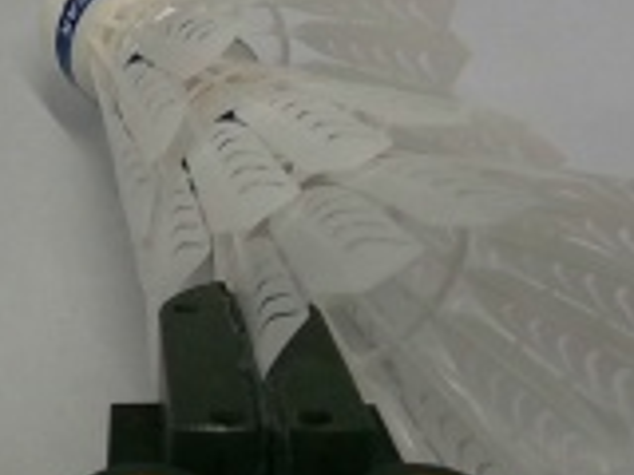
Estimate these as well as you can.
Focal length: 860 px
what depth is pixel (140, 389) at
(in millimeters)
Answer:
I'd say 139 millimeters.
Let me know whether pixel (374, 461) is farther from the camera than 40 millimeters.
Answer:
yep
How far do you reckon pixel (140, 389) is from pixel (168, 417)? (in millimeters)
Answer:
About 62 millimeters, straight-line.
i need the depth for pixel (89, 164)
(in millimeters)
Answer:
168 millimeters, roughly.
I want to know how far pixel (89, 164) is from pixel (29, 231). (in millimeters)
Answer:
Roughly 20 millimeters.
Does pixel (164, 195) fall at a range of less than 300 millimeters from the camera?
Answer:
yep
